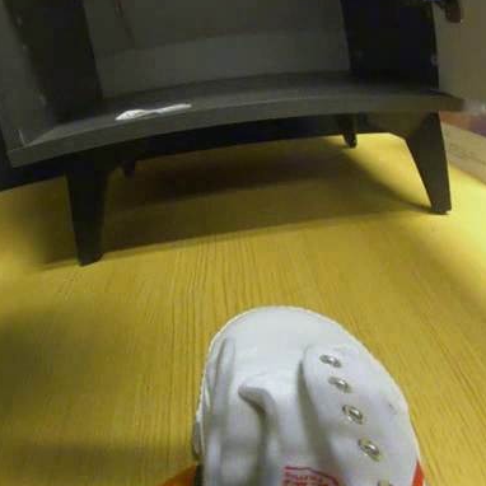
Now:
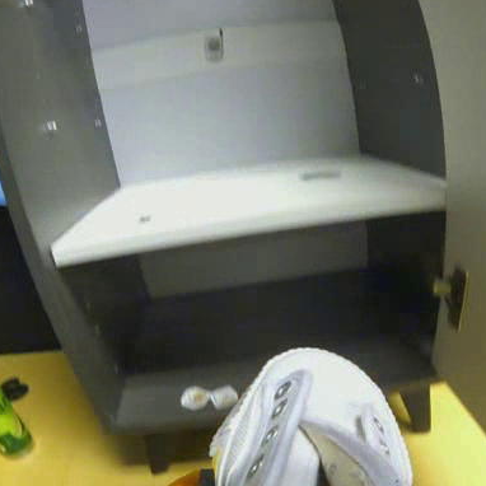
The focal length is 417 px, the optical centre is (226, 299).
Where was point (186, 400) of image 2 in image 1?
[123, 116]
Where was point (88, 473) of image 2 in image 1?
[0, 278]
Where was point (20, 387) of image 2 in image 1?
out of view
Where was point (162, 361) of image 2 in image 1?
[101, 116]
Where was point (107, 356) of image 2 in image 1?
[32, 85]
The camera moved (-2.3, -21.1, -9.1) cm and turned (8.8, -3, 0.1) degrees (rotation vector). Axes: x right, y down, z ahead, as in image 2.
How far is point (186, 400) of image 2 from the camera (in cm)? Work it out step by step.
Match in image 1: (123, 116)
Lens distortion: too large to triangulate
Depth ~ 38.2 cm
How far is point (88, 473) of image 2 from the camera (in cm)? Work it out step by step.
Match in image 1: (0, 278)
Lens distortion: too large to triangulate
Depth ~ 44.9 cm
